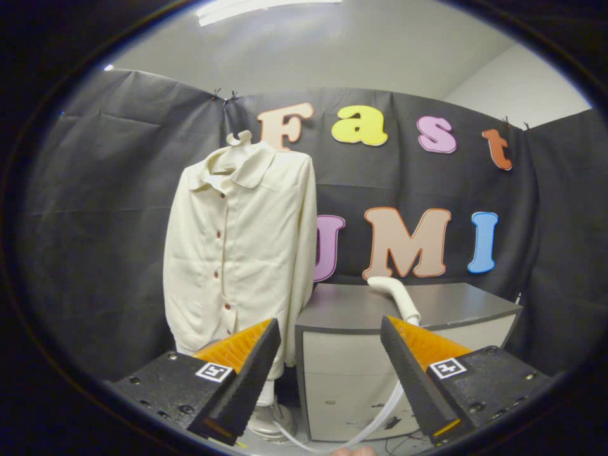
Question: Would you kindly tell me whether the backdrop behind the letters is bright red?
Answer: No, it is black or dark grey.

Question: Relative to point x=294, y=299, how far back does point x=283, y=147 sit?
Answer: approximately 376mm

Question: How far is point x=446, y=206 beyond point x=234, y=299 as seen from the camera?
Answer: approximately 260mm

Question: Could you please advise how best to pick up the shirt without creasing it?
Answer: Lift it by its hanger.

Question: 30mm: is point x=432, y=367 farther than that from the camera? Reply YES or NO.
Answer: YES

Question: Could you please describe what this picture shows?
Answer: A fisheye view past two gripper jaws shows a cream button-up shirt on a hanger beside a low cabinet with a white, hose-like device on top, in front of a dark curtain with colorful letters.

